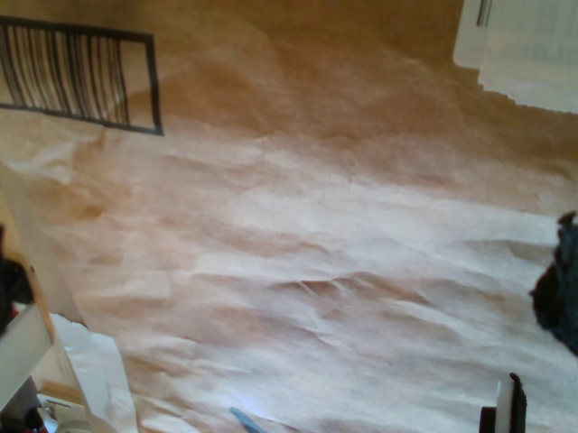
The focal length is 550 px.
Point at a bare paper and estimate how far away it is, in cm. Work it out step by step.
Pixel: (316, 270)
Edge pixels: (32, 216), (557, 216)
Span in the image = 557 - 32 = 525 px
Actual span ≈ 24.8 cm
Distance = focal length · actual span / span in the image = 550 · 24.8 / 525 = 26.0 cm
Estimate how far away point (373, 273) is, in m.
0.256
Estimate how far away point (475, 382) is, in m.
0.286
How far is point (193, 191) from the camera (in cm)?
23.6
